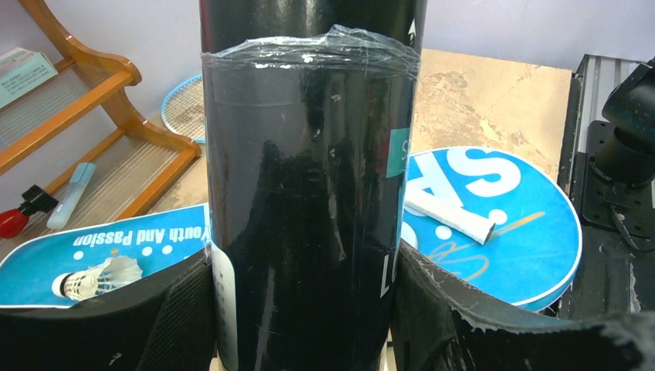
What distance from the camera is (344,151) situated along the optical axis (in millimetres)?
80

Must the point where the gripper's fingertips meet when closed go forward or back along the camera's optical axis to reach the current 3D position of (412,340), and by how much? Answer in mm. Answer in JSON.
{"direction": "back", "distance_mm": 38}

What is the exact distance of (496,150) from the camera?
0.468m

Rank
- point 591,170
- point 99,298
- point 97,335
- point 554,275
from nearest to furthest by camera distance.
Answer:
point 97,335, point 99,298, point 554,275, point 591,170

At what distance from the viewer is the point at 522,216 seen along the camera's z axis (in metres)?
0.402

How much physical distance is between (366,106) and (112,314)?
0.071 metres

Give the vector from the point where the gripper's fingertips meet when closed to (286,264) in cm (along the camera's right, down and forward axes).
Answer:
(-0.4, -0.5, -6.1)

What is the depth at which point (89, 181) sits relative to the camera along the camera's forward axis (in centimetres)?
51.8

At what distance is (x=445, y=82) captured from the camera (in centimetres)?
61.7

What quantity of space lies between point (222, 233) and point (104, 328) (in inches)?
1.41

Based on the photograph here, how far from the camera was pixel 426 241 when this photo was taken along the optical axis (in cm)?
40.4

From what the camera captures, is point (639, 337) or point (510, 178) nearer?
point (639, 337)

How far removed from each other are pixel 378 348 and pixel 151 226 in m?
0.404

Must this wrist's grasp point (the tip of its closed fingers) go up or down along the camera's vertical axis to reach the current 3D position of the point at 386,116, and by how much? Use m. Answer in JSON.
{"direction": "up", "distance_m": 0.043}

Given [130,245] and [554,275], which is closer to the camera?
[554,275]

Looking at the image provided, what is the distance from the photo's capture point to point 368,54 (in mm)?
76

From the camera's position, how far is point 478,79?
611mm

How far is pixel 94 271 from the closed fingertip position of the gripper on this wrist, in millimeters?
320

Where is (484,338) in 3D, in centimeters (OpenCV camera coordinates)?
(3.0, 2.9, 6.4)

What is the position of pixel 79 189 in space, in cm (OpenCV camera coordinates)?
(-38.4, 0.2, 50.0)

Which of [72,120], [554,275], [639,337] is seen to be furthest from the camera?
[72,120]

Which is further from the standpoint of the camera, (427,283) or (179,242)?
(179,242)

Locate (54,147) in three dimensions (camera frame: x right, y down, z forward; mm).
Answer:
(-437, -65, 516)

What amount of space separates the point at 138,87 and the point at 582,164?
755 mm

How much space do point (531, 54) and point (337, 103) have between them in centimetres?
73.4

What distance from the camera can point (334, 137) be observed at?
0.258 ft

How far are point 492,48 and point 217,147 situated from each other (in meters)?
0.741
